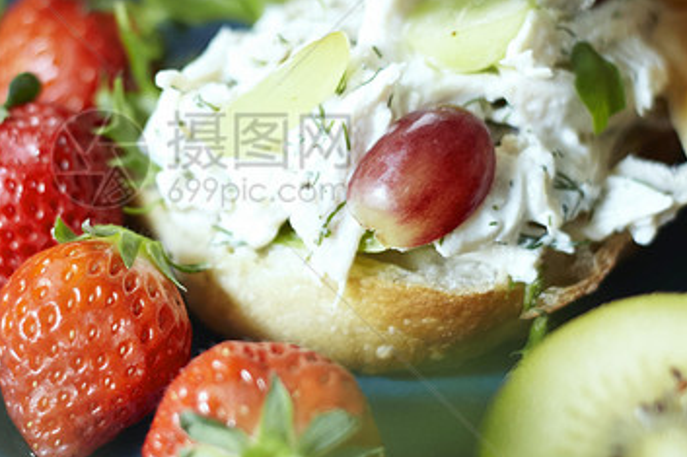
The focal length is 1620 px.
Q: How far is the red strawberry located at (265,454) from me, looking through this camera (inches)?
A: The depth is 8.3 inches.
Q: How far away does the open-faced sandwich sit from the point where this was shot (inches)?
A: It's roughly 9.1 inches from the lens.
